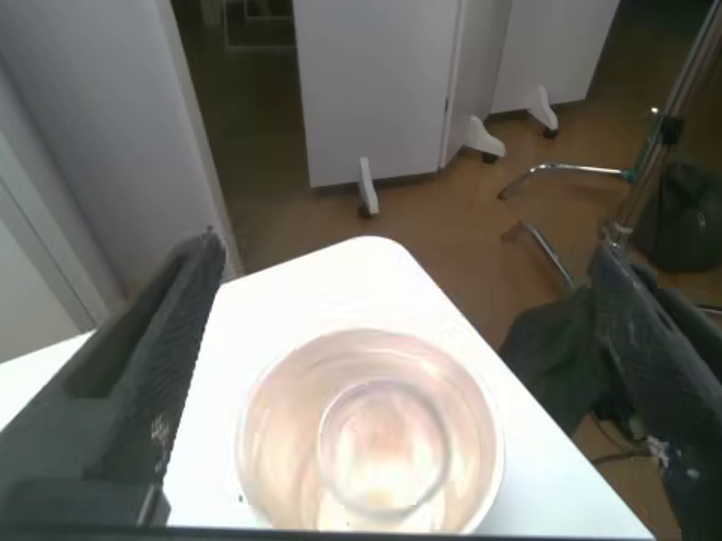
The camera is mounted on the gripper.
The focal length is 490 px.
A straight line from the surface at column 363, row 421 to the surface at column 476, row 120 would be 152 cm long.
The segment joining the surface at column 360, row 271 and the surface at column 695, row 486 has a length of 23 cm.
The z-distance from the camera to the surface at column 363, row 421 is 15 cm.
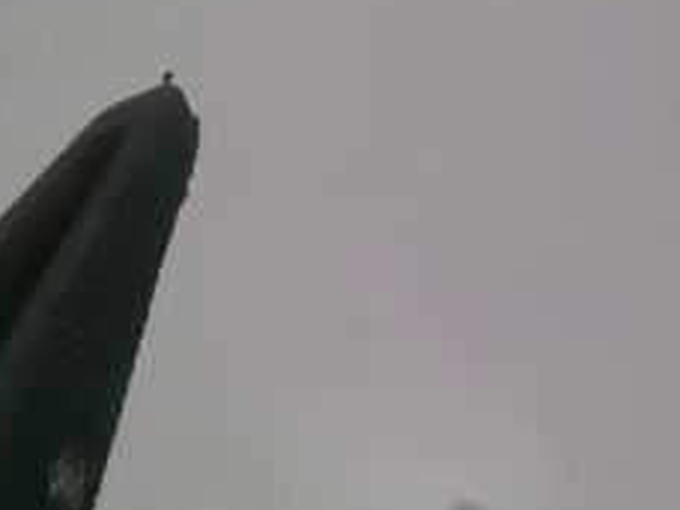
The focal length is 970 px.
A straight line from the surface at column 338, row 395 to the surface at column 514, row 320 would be 5 cm long.
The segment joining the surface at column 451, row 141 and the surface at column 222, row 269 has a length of 9 cm.
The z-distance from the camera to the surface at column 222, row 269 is 30 cm.
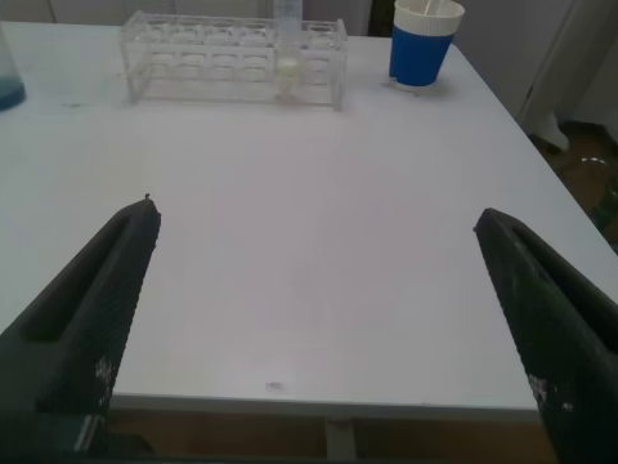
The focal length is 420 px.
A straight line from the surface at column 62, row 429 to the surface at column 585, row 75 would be 210 cm long.
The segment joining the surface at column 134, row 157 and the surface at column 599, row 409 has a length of 39 cm.
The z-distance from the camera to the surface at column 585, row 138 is 185 cm.
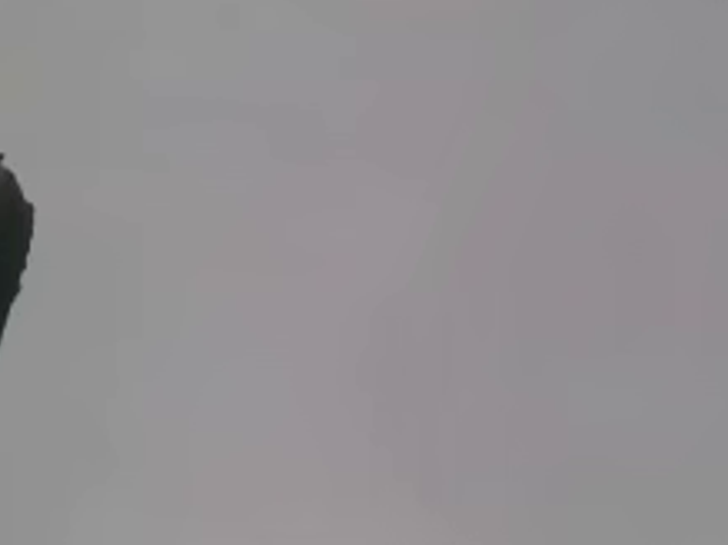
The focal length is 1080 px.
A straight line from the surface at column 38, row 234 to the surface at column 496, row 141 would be 15 cm long.
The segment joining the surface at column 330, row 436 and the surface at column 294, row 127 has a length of 13 cm.
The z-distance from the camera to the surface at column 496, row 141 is 37 cm.
